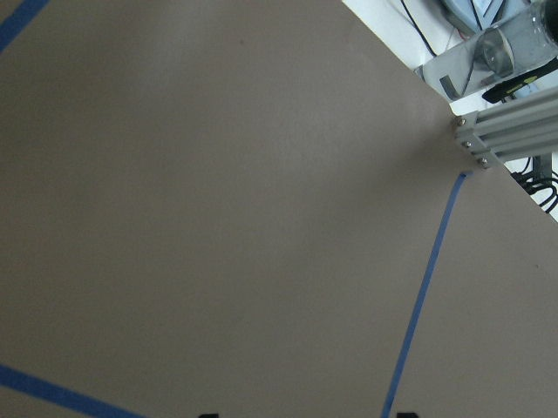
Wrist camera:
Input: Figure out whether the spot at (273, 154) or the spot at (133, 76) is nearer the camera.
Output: The spot at (133, 76).
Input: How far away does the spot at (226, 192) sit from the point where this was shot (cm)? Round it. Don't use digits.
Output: Thirty centimetres.
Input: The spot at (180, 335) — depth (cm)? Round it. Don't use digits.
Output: Twenty-seven centimetres.
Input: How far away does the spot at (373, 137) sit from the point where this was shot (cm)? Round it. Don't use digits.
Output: Thirty-nine centimetres.
